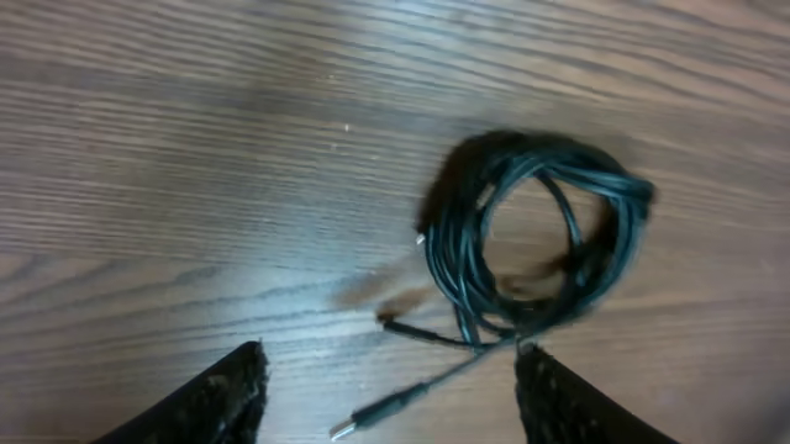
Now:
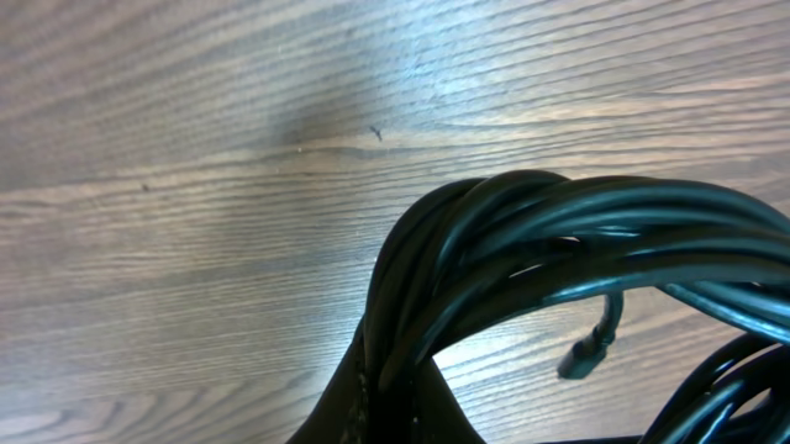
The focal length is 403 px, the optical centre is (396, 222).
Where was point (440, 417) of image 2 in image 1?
on the gripper
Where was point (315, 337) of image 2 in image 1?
[232, 219]
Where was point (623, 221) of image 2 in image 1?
moved
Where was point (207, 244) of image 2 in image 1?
[86, 23]
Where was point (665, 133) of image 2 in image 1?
[748, 68]
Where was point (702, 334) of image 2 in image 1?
[682, 324]
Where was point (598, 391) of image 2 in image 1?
hidden
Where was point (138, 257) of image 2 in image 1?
out of view
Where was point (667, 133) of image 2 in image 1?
[749, 69]
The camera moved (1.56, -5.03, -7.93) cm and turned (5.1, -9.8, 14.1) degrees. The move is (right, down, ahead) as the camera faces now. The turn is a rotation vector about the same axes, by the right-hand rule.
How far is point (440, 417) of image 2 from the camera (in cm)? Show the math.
Match in image 1: it moves with the camera, so can't triangulate
Depth ≈ 6.1 cm
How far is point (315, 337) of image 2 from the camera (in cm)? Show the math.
Match in image 1: (232, 219)
Lens distortion: small
Corrected for the turn = (232, 219) rotated by (-5.1, 9.8, -14.1) degrees = (315, 284)
Parallax in y = 284 - 337 = -53 px
Pixels from centre = 284 - 222 = 62 px
Depth = (focal length × move down - pixels from centre × move ahead) / parallax = (403 × (-5.03) - 62 × (-7.93)) / (-53) = (-2027.09 - (-491.66)) / (-53) = -1535.43 / (-53) = 29.0 cm
